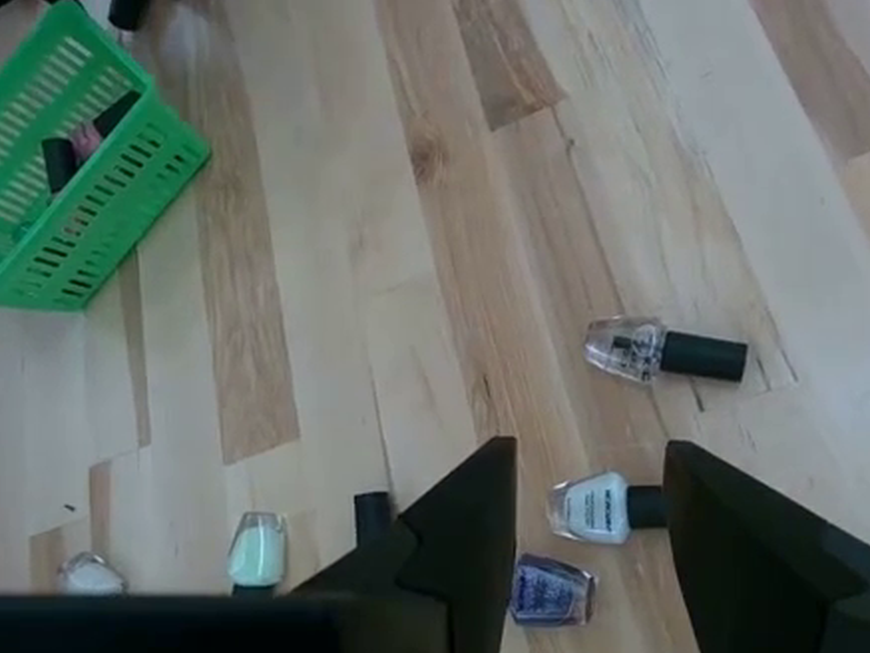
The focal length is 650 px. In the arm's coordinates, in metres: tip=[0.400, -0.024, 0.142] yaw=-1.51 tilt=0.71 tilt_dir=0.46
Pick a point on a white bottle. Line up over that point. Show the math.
White bottle: at (598, 506)
Spot straight below the gripper: (682, 507)
Offset right in the image ≈ -0.030 m
Offset up in the image ≈ 0.000 m
Image right, in the arm's axes = (cos(yaw), sin(yaw)) = (cos(-1.51), sin(-1.51)) = (0.061, -0.998)
Image up, in the arm's axes = (-sin(yaw), cos(yaw)) = (0.998, 0.061)
Move = offset right · image right + offset up · image up = -0.030 · (0.061, -0.998) + 0.000 · (0.998, 0.061) = (-0.002, 0.030) m
Goal = tip + move = (0.400, -0.024) + (-0.002, 0.030) = (0.398, 0.006) m
Length of the move = √((-0.002)² + 0.030²) = 0.030 m
Already lined up (within 0.02 m)? 0.030 ≥ 0.02, so no
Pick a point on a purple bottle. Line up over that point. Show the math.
Purple bottle: at (550, 588)
Spot straight below the gripper: (682, 507)
Offset right in the image ≈ -0.049 m
Offset up in the image ≈ -0.030 m
Image right, in the arm's axes = (cos(yaw), sin(yaw)) = (cos(-1.51), sin(-1.51)) = (0.061, -0.998)
Image up, in the arm's axes = (-sin(yaw), cos(yaw)) = (0.998, 0.061)
Move = offset right · image right + offset up · image up = -0.049 · (0.061, -0.998) + (-0.030) · (0.998, 0.061) = (-0.033, 0.047) m
Goal = tip + move = (0.400, -0.024) + (-0.033, 0.047) = (0.367, 0.023) m
Length of the move = √((-0.033)² + 0.047²) = 0.057 m
Already lined up (within 0.02 m)? 0.057 ≥ 0.02, so no
